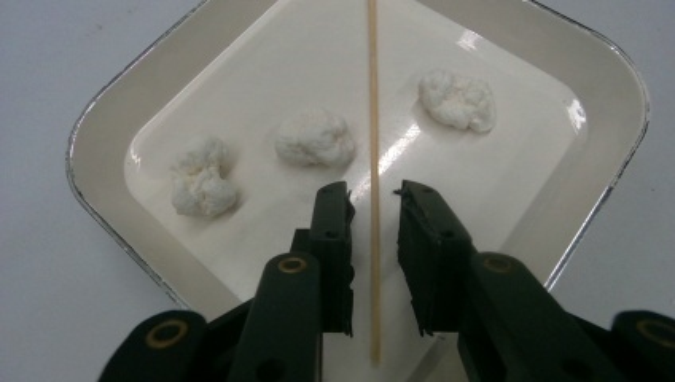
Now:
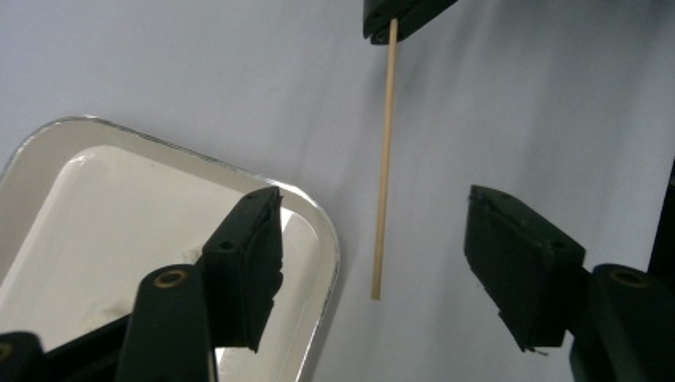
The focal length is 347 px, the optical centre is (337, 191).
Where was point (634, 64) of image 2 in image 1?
out of view
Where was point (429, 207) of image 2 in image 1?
out of view
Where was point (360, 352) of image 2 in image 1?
[619, 266]
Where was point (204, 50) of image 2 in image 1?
out of view
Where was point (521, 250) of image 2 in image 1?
on the gripper
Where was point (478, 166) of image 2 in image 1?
out of view
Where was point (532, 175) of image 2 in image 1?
out of view
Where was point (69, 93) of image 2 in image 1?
out of view
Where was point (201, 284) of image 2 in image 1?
on the gripper
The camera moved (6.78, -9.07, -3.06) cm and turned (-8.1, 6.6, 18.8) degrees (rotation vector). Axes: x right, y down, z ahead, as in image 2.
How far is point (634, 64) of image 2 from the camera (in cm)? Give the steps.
Same point in image 1: out of view, so can't triangulate
Depth by eye ≈ 16.7 cm
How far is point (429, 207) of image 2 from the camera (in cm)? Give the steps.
Same point in image 1: out of view, so can't triangulate
Depth by eye ≈ 16.0 cm
